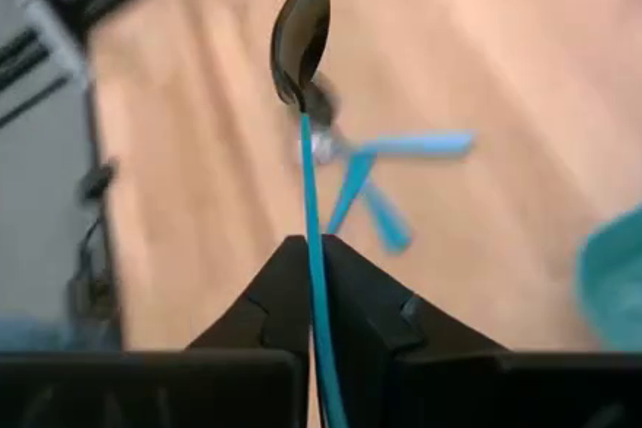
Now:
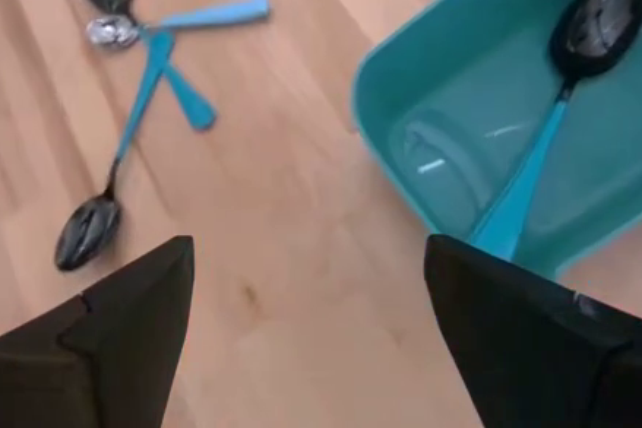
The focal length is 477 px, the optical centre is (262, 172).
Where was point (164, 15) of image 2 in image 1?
[367, 134]
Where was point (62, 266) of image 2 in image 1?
hidden
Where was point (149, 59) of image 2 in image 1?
[349, 172]
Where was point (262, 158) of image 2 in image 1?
[456, 286]
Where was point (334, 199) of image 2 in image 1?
[532, 342]
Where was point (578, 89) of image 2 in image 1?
out of view
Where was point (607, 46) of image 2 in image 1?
out of view
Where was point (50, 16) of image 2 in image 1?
[258, 121]
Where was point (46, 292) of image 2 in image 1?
hidden
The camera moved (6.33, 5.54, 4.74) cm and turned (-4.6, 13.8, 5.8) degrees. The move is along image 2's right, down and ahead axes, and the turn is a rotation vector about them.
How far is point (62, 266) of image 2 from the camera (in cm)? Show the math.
Same point in image 1: hidden, so can't triangulate
Depth by eye ≈ 33.5 cm
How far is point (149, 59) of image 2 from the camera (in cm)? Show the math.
Same point in image 1: (349, 172)
Lens distortion: small
Without the rotation = (349, 172) rotated by (4.6, -13.8, -5.8) degrees = (231, 131)
Parallax in x = 231 − 149 = 82 px
Pixels from centre = 231 − 262 = -31 px
Depth = (focal length × move right − pixels from centre × move ahead) / parallax = (477 × 6.33 − (-31) × 4.74) / 82 = (3019.41 − (-146.94)) / 82 = 3166.35 / 82 = 38.6 cm
